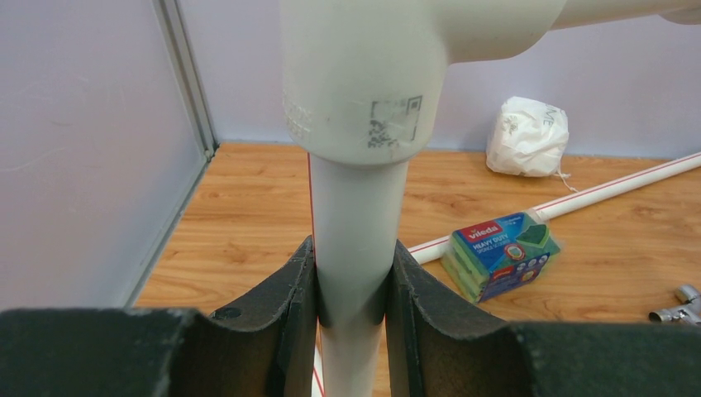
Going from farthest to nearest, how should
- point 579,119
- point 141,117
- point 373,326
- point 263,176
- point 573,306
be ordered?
point 579,119 → point 263,176 → point 141,117 → point 573,306 → point 373,326

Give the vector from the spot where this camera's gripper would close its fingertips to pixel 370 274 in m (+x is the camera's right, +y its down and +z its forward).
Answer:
(0.006, 0.003, -0.046)

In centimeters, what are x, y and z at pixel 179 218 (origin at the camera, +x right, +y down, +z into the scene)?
(-27.3, 2.5, 55.4)

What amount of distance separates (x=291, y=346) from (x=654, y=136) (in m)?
0.864

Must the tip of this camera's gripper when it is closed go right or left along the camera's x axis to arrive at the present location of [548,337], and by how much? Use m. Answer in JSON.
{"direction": "right", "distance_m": 0.020}

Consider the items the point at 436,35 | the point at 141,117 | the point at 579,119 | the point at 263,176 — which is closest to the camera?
the point at 436,35

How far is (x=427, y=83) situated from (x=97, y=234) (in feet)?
1.667

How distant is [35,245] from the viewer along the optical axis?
0.359 m

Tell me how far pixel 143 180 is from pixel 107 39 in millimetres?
193

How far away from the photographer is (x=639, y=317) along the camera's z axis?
1.427 ft

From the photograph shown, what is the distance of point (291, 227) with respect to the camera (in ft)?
1.759

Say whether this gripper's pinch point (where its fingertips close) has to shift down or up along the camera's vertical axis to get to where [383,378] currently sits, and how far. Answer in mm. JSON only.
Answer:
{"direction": "down", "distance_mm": 169}

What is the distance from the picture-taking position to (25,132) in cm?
34.2

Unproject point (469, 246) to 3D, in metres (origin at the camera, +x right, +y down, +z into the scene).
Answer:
(0.137, 0.052, 0.429)

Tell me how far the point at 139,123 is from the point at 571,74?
27.63 inches

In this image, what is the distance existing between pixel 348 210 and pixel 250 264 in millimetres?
430

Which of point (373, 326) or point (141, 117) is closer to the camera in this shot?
point (373, 326)

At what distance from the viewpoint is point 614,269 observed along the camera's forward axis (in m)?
0.487

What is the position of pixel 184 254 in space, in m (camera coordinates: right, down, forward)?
(-0.236, 0.071, 0.493)

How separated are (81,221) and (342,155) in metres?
0.472

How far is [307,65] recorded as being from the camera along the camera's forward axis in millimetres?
64

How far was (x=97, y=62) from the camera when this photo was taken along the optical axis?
43.0cm

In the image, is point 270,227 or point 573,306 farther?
point 270,227

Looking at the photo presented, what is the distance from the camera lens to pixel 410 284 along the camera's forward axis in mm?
96

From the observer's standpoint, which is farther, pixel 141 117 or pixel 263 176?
pixel 263 176

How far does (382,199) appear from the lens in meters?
0.085

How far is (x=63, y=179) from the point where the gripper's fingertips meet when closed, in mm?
400
